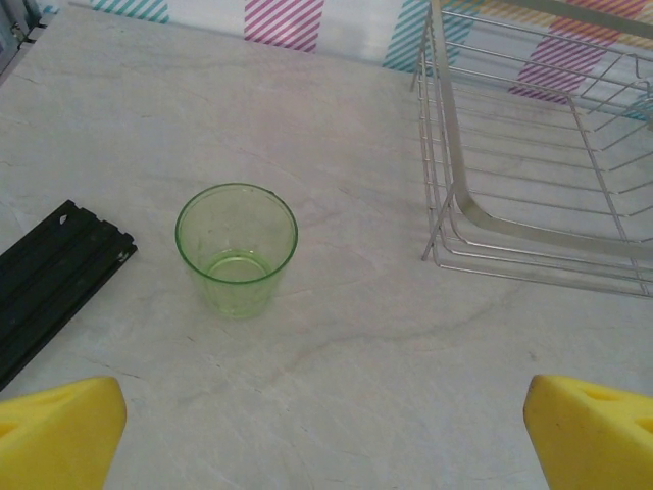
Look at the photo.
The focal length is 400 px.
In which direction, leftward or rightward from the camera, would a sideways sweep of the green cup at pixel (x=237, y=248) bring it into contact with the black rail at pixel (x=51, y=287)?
leftward
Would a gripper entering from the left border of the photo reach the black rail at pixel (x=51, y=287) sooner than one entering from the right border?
yes
